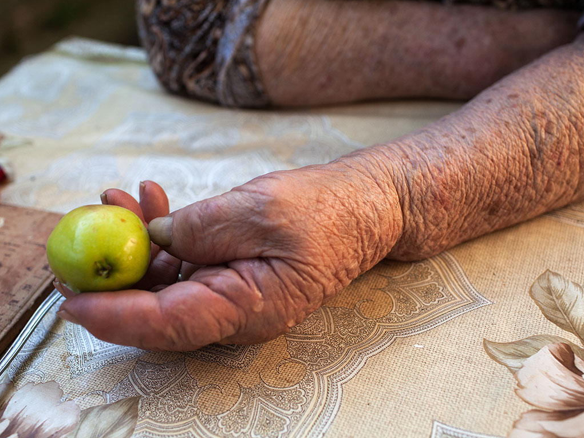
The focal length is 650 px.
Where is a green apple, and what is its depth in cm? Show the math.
Location: (99, 248)
Endpoints: (46, 254), (149, 243)
Apparent span = sqrt((149 - 46)^2 + (254 - 243)^2) = 104 px
Actual span ≈ 4.9 cm
Distance from the camera = focal length * actual span / apparent span = 650 * 4.9 / 104 = 30.6 cm
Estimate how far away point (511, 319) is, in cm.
35.1
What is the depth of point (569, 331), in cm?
34.0
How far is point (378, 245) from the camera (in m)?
0.359
